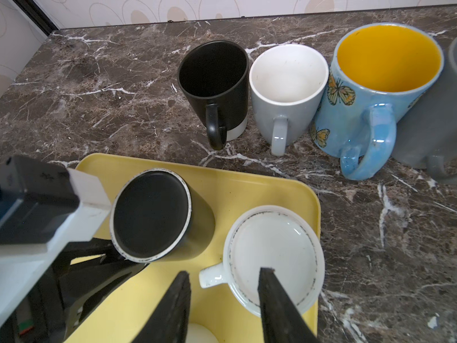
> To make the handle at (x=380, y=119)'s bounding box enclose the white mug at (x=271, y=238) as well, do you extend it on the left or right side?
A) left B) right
A
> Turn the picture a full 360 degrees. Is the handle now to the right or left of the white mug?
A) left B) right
B
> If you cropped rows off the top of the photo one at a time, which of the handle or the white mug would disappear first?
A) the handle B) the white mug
A
